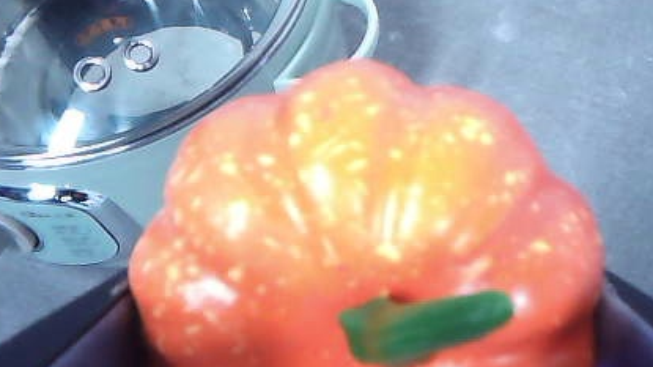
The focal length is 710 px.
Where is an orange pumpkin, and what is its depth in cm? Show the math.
Location: (362, 304)
Endpoints: (132, 292), (600, 289)
Span in the image = √((600 − 132)² + (292 − 289)²) = 468 px
Actual span ≈ 6.7 cm
Distance = focal length × actual span ÷ span in the image = 710 × 6.7 ÷ 468 = 10.2 cm
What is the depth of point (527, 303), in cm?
9.6
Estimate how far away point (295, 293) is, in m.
0.10
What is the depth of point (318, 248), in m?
0.10
